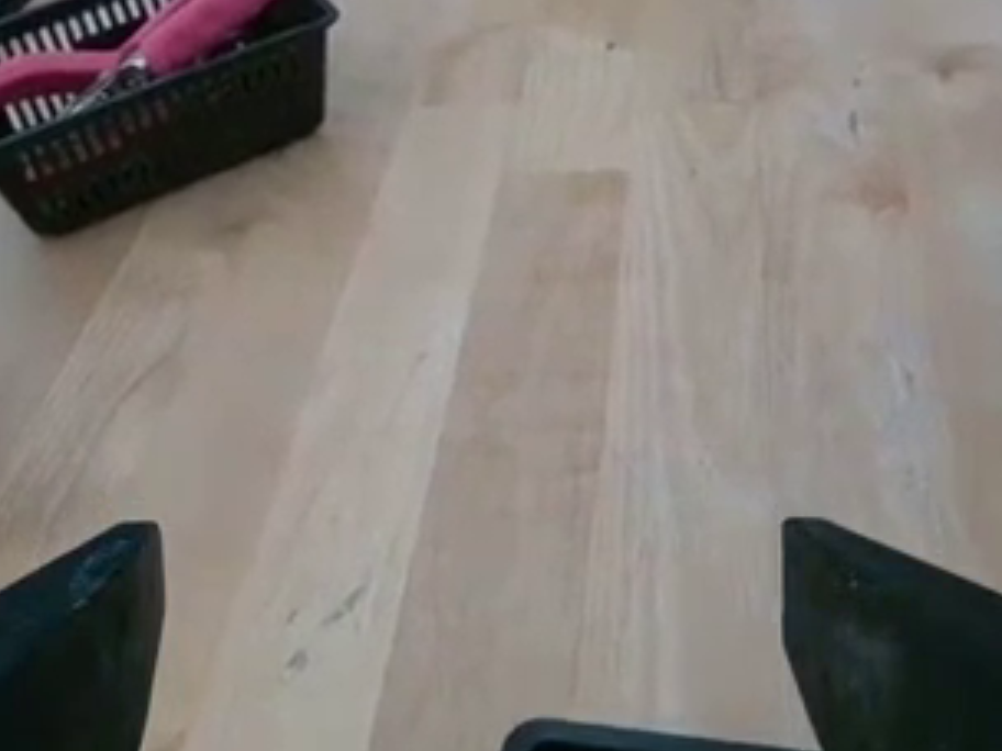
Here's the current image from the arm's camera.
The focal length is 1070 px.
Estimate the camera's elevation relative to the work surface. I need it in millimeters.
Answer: 246 mm.
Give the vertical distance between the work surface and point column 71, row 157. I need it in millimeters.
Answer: 38 mm.
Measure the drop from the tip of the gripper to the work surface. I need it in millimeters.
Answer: 156 mm.
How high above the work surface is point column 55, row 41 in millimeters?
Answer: 44 mm.
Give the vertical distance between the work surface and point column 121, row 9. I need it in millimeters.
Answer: 48 mm.
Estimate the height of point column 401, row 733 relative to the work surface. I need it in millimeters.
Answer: 0 mm.
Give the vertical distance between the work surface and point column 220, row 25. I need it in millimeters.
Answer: 55 mm.
